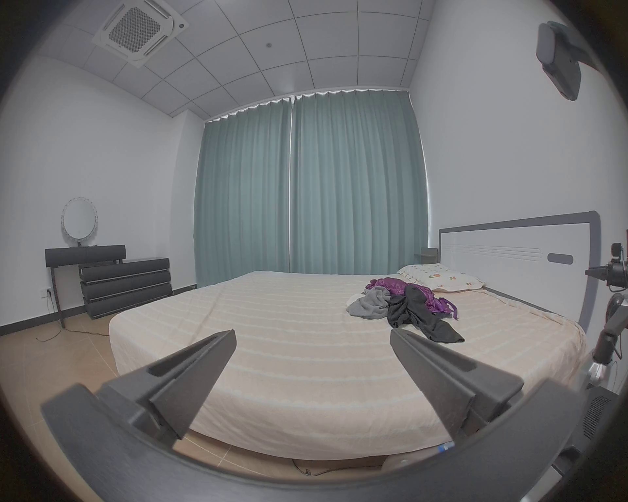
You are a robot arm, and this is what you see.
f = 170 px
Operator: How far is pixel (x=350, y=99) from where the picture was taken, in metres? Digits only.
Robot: 1.82
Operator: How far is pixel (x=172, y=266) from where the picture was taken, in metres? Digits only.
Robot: 1.97
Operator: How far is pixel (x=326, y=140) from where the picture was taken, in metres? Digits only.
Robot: 1.92
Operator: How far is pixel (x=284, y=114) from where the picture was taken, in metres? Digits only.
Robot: 1.99
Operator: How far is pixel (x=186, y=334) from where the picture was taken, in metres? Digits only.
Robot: 0.48
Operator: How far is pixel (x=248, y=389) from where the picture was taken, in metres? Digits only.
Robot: 0.31
